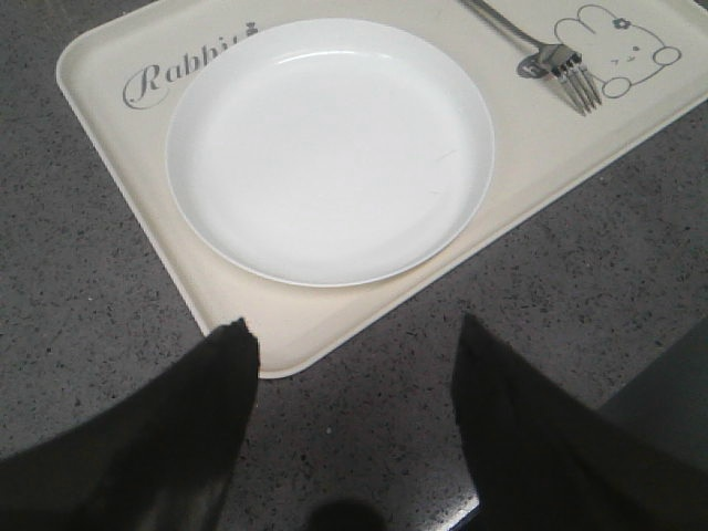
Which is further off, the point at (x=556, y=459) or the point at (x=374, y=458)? The point at (x=374, y=458) is further away.
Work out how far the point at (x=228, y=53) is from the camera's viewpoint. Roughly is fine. The point at (x=228, y=53) sits about 33 centimetres away.
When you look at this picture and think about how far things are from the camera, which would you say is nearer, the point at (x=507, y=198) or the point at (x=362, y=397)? Going with the point at (x=362, y=397).
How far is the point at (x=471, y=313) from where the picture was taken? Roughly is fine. Roughly 28 centimetres from the viewpoint.
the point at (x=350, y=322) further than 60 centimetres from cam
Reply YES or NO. NO
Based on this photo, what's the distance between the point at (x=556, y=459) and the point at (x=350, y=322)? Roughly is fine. The distance is about 20 centimetres.
